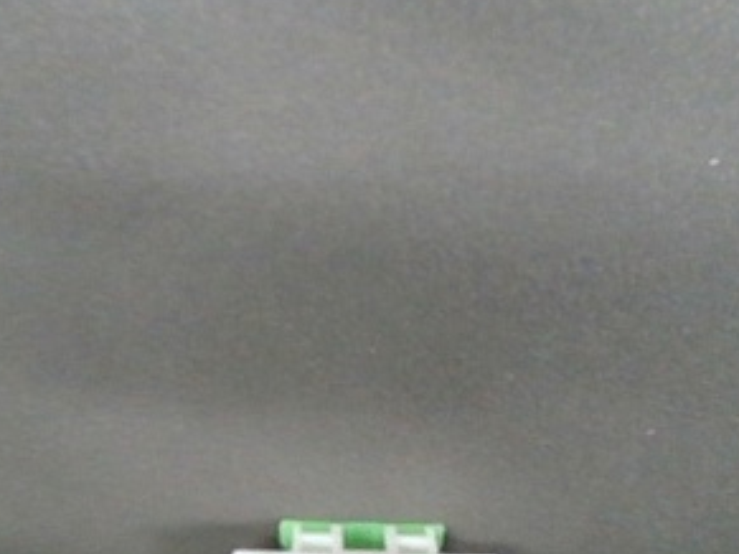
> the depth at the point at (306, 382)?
roughly 13.3 centimeters
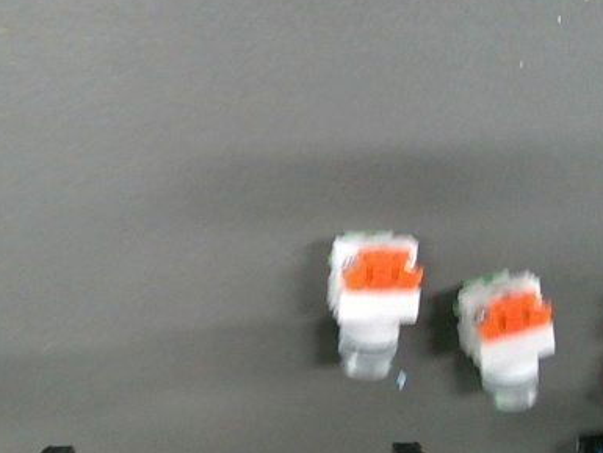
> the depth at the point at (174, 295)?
roughly 28.4 centimeters
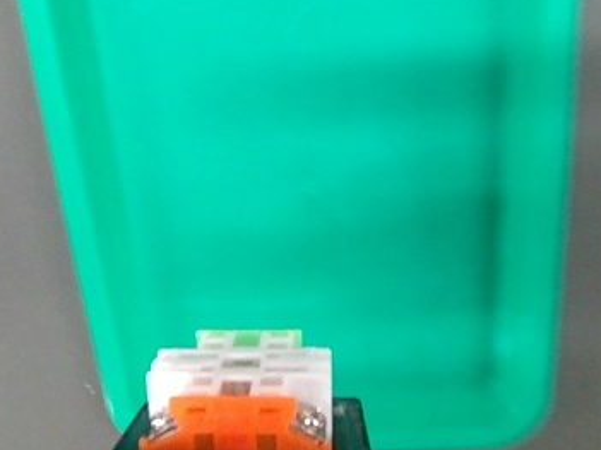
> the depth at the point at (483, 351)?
roughly 40.7 centimeters
